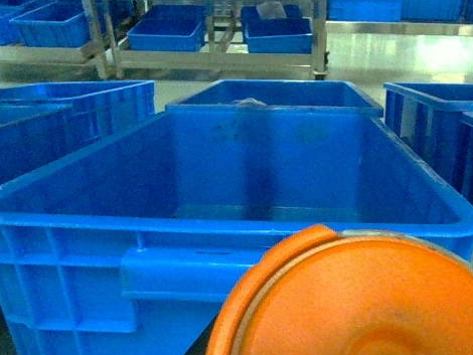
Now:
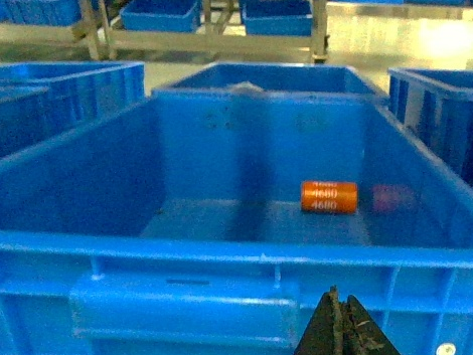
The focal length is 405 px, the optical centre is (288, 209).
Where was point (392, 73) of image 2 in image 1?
[388, 87]
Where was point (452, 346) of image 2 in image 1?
hidden
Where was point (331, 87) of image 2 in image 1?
[330, 101]
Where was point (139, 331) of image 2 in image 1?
[174, 293]
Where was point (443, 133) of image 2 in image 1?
[434, 141]
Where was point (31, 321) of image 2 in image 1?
[85, 289]
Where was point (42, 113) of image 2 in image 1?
[66, 128]
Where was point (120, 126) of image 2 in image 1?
[140, 137]
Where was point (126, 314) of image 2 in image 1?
[164, 278]
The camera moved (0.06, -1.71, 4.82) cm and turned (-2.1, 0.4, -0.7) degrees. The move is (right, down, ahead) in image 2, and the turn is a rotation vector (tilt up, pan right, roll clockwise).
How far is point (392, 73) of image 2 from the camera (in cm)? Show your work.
Same point in image 1: (388, 87)
Lens distortion: small
With the camera's turn undone = (388, 87) rotated by (2.1, -0.4, 0.7) degrees = (388, 72)
Shift in x = 388 - 392 = -4 px, too small to triangulate
Depth ≈ 94.1 cm
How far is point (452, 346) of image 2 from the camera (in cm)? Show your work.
Same point in image 1: hidden, so can't triangulate
Depth ≈ 20.8 cm
